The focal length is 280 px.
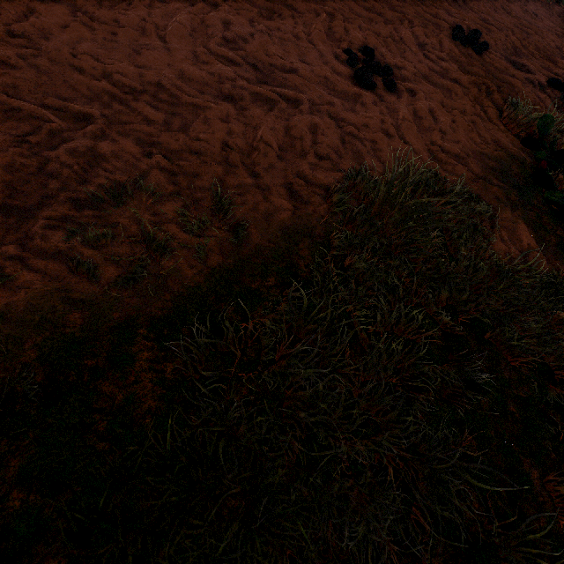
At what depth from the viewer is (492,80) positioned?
3445 millimetres

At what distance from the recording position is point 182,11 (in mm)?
2305

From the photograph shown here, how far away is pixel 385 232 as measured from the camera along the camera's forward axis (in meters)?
1.55

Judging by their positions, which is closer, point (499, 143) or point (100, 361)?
point (100, 361)

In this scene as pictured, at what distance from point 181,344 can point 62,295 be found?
0.50 meters

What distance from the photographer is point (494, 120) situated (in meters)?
2.89

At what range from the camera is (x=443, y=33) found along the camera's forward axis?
12.7ft

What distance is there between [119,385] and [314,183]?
145cm

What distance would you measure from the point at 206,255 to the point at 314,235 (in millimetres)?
587

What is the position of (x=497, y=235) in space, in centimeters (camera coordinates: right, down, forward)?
(147, -32, 193)

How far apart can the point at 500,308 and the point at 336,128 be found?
1605 mm

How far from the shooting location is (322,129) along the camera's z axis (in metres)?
2.02

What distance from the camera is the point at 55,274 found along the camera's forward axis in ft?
3.67

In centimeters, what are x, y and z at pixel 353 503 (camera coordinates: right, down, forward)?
(24, 75, 95)

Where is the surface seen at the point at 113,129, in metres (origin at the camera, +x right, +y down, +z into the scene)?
(-0.92, -0.83, 1.54)

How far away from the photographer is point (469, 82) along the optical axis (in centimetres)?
322

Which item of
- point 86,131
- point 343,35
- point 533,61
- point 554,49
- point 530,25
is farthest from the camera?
point 530,25

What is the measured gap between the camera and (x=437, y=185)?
2.05 meters

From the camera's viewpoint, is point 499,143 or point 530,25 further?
point 530,25

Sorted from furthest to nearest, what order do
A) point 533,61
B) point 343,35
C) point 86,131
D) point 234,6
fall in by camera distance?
point 533,61, point 343,35, point 234,6, point 86,131

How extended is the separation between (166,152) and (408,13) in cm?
448

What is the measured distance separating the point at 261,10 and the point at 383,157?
6.93 ft

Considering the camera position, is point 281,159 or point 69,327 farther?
point 281,159
